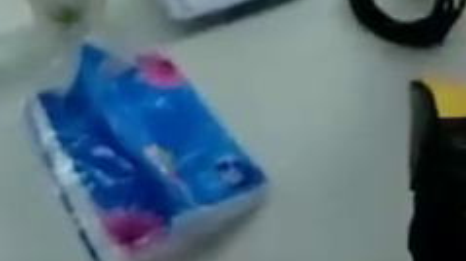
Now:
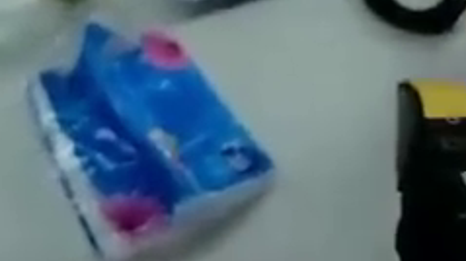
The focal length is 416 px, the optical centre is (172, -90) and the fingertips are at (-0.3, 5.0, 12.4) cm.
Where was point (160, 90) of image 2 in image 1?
[156, 108]
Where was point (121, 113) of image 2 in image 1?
[118, 131]
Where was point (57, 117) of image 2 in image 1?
[57, 136]
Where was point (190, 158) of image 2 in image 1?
[185, 173]
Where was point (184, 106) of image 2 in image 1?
[178, 122]
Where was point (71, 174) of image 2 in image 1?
[70, 189]
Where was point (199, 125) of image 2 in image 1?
[194, 141]
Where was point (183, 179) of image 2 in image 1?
[179, 193]
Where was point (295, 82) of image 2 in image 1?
[287, 97]
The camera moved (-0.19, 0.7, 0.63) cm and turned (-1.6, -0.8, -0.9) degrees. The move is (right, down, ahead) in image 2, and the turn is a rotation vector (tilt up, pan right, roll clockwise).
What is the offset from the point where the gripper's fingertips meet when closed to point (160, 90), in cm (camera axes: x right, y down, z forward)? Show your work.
In image 1: (156, 108)
Lens distortion: too large to triangulate
Depth ~ 22.7 cm
Right of the camera ~ -0.7 cm
Down from the camera ~ 10.5 cm
From the fingertips = (right, down, depth) - fingertips = (-0.7, 10.5, 22.7) - (-0.3, 5.0, 12.4) = (-0.4, 5.5, 10.3) cm
Between the fingers? no
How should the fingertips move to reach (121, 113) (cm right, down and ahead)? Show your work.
In image 1: (118, 131)
Lens distortion: too large to triangulate
Depth ~ 19.8 cm
Right of the camera ~ -2.7 cm
Down from the camera ~ 10.7 cm
From the fingertips = (right, down, depth) - fingertips = (-2.7, 10.7, 19.8) - (-0.3, 5.0, 12.4) = (-2.4, 5.7, 7.4) cm
Between the fingers? no
